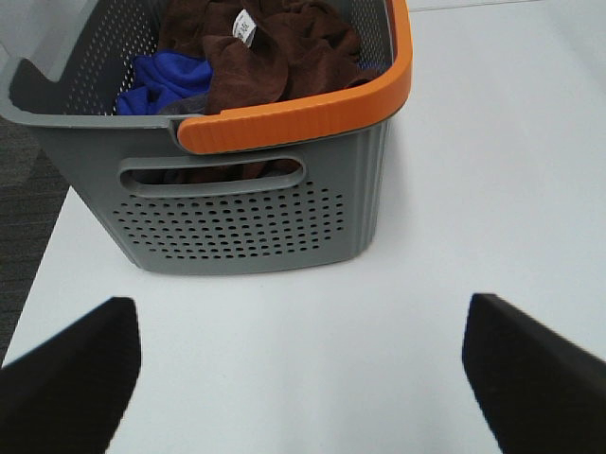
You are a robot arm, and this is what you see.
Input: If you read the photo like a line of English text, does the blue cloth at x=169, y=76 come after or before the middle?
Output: before
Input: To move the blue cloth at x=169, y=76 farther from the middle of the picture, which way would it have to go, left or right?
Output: left
